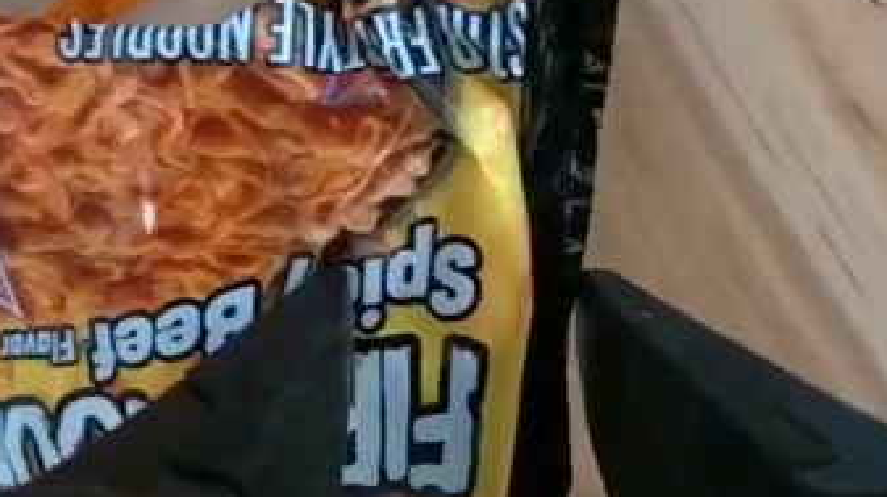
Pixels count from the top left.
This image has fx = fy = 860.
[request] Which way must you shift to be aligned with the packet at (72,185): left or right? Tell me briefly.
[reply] From what I can see, left.
